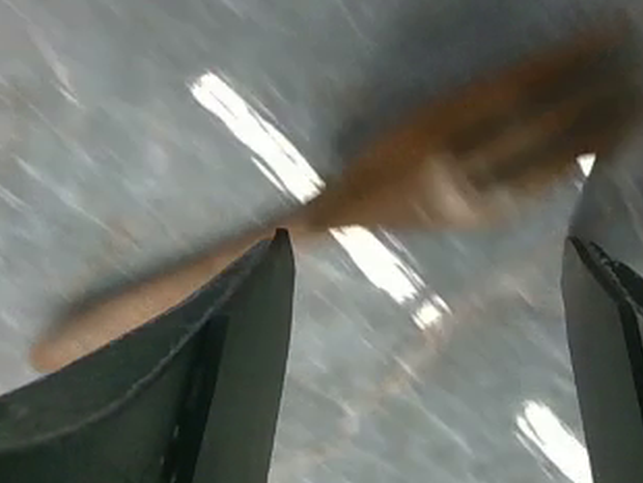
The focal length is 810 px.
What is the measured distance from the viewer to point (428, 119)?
0.14m

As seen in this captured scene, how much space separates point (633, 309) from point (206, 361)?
54mm

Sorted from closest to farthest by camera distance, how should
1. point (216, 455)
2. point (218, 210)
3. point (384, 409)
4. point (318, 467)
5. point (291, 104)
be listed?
point (216, 455) → point (291, 104) → point (218, 210) → point (384, 409) → point (318, 467)

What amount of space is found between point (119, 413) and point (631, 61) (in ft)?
0.29

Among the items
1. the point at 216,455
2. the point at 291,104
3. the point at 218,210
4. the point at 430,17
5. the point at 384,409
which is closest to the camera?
the point at 216,455

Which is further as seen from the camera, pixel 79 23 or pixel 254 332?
pixel 79 23

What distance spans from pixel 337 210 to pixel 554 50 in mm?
55

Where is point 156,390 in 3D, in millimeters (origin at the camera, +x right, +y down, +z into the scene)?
(-16, 15, 86)

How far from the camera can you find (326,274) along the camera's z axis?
0.564ft

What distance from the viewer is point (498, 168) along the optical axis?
13.9 cm

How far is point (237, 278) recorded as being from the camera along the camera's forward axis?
0.12 metres

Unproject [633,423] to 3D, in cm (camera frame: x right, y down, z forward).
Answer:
(3.8, 2.2, 9.7)

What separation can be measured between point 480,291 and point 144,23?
81mm

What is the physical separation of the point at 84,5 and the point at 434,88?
2.62 inches

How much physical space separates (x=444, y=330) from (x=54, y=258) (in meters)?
0.09

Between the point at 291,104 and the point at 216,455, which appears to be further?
the point at 291,104

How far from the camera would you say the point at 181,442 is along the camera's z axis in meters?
0.09

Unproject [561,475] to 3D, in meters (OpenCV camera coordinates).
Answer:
(0.055, 0.053, 0.186)

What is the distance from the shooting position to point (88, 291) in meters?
0.20

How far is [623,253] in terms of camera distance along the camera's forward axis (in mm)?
142

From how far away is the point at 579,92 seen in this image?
0.411 feet

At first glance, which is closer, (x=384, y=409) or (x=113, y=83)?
(x=113, y=83)

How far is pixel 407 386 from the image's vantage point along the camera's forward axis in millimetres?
185
